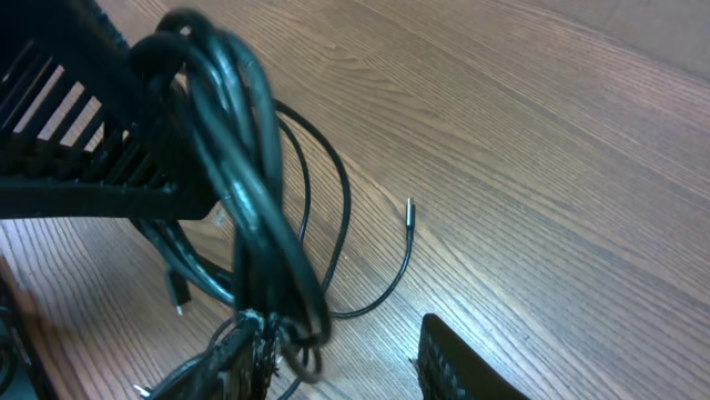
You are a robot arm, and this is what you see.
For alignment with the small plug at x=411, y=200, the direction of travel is right.
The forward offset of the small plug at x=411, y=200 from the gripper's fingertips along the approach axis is 11.2 inches.
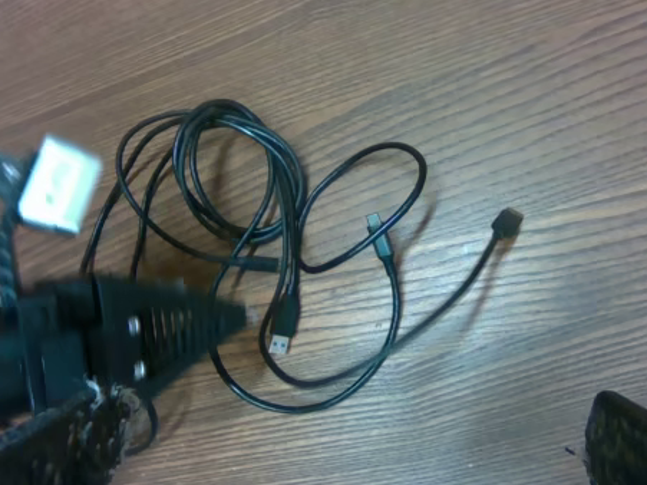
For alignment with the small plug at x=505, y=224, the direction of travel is right.
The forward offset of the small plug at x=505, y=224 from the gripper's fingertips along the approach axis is 8.4 inches.
